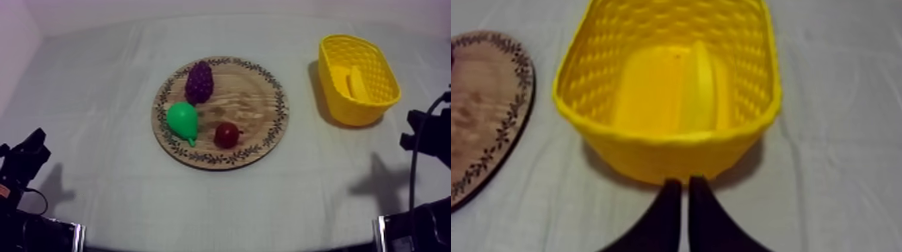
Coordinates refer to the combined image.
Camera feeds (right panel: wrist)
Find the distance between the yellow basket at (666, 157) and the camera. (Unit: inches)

9.5 in.

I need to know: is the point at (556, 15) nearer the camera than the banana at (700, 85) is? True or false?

False.

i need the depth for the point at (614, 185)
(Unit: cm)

31.7 cm.

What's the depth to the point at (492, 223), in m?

0.288 m.

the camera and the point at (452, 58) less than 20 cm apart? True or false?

False.

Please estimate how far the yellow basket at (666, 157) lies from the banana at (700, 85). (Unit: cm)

16.2 cm.

